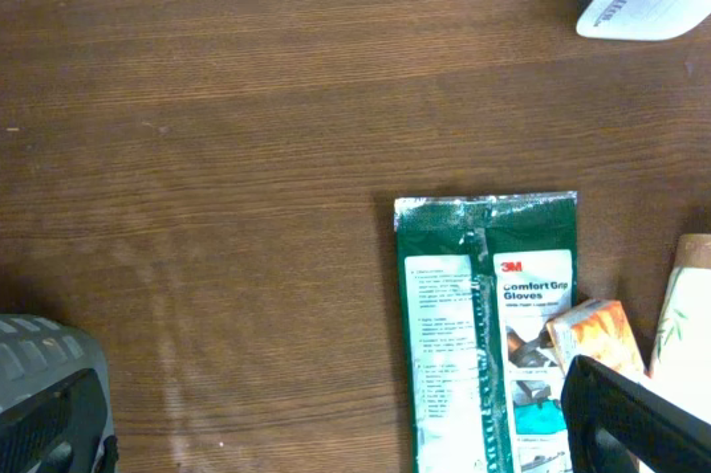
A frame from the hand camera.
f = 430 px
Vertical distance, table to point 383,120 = 0.000 m
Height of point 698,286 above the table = 0.036 m
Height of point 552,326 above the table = 0.020 m
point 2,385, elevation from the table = 0.115 m
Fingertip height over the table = 0.245 m
